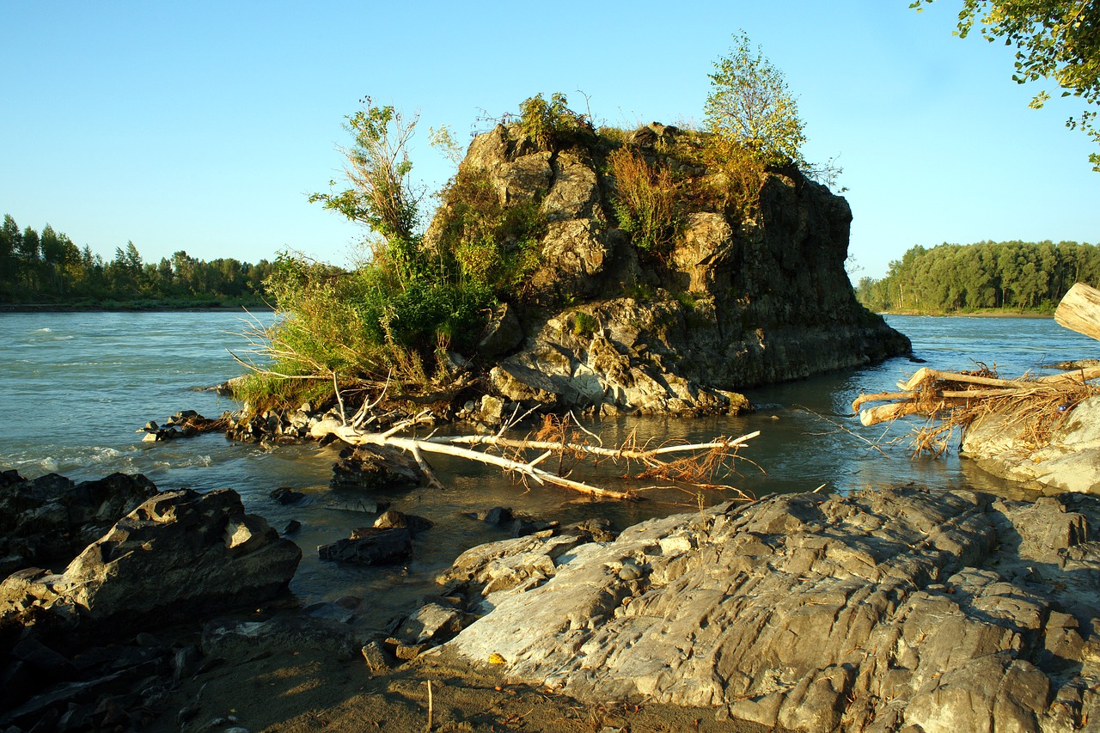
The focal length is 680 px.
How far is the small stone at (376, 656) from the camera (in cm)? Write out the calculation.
Endpoints: (367, 643), (385, 670)
Actual size ≈ 25.0 cm
Apparent size = √((385 − 367)² + (670 − 643)²) = 32 px
Depth = focal length × actual size ÷ apparent size = 680 × 25.0 ÷ 32 = 531.2 cm
